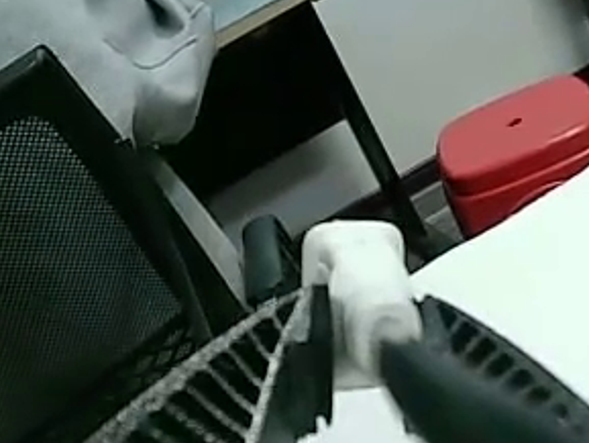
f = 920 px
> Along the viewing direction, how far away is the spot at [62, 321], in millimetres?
Approx. 700 mm
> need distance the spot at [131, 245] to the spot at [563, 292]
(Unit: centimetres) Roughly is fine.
Approx. 36 cm
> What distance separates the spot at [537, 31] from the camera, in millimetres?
Approx. 1702 mm
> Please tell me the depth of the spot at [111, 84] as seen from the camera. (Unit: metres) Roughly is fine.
Approx. 0.81 m
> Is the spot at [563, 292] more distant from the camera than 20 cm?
Yes
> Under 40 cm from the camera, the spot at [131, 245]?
No
